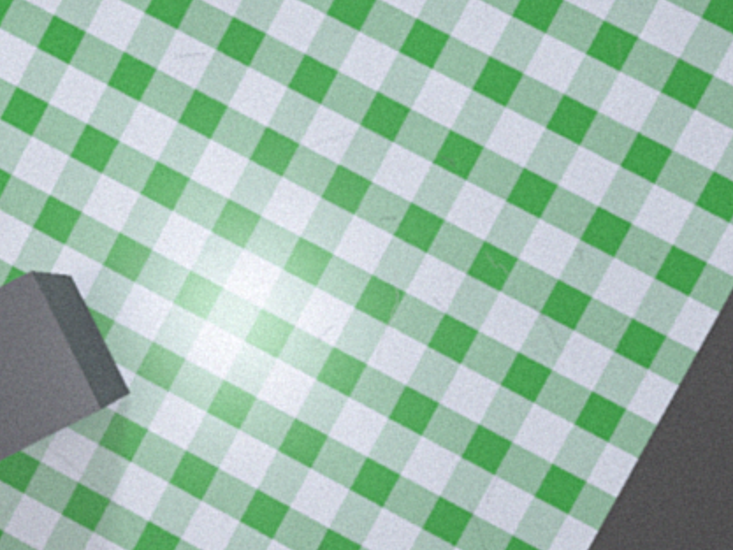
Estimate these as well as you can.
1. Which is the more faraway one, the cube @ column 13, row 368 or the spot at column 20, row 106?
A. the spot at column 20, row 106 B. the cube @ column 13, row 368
A.
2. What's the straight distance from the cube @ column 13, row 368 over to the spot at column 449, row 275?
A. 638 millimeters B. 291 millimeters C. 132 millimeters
C.
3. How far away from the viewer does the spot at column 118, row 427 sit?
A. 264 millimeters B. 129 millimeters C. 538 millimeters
A.
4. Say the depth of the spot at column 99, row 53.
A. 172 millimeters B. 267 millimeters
B.
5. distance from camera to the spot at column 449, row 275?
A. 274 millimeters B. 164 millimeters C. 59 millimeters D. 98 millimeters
A.
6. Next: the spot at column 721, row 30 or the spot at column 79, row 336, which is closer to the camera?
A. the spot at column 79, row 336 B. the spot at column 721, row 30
A.
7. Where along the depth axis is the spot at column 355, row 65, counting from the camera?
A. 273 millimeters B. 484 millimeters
A.
